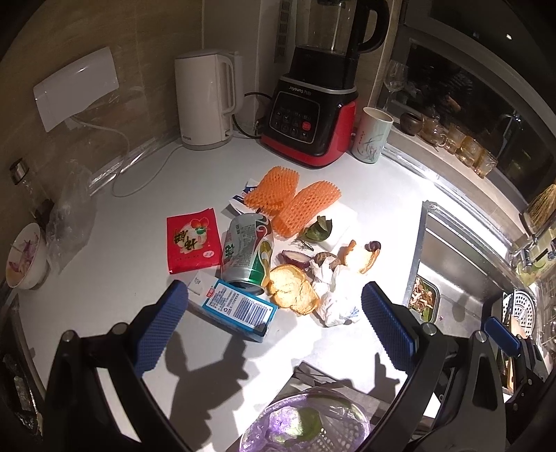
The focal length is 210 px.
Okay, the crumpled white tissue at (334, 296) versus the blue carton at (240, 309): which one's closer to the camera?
blue carton
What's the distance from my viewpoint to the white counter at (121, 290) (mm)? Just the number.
277
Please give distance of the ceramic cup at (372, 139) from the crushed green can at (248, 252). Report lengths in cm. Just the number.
42.7
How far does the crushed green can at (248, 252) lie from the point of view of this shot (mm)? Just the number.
272
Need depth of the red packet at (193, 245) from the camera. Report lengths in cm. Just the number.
33.9
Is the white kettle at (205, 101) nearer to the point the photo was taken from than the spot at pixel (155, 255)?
No.
